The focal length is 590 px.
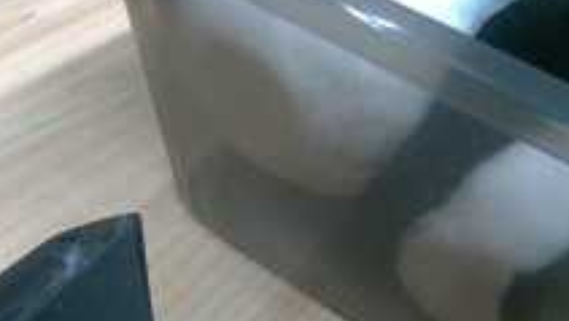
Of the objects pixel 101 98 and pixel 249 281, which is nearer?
pixel 249 281

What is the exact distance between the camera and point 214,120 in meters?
0.18

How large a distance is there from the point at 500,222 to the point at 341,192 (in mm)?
47

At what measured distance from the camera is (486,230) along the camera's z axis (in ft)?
0.44

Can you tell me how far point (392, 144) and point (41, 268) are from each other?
0.278 feet

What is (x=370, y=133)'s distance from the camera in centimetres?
14.1

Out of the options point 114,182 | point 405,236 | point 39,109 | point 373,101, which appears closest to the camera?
point 373,101

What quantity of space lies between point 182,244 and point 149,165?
0.04 m

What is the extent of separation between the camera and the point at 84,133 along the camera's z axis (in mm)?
268

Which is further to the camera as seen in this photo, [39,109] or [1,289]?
[39,109]

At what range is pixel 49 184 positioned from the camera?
0.808 ft

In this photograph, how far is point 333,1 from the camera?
113 mm

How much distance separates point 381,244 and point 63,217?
13.1 cm

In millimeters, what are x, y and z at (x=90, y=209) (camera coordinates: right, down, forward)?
(-73, 19, 239)

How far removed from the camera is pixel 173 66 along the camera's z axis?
0.18 m

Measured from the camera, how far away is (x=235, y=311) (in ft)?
0.68

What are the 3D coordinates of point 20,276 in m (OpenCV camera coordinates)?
(-0.032, 0.014, 0.076)
